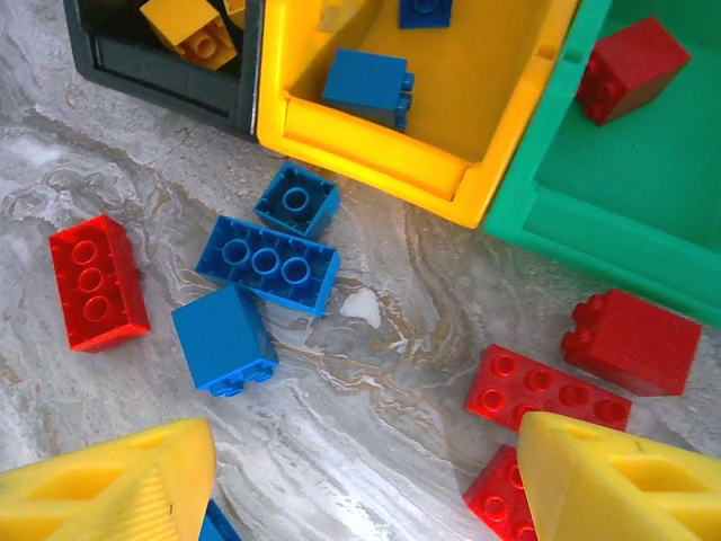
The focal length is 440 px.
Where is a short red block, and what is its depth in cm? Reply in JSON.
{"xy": [98, 284], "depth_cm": 21.8}
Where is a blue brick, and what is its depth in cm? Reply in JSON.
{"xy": [229, 352], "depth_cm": 19.3}
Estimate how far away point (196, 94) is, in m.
0.23
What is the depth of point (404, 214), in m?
0.24
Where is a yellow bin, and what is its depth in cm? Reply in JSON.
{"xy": [481, 68], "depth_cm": 25.9}
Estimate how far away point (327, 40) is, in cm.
23.0
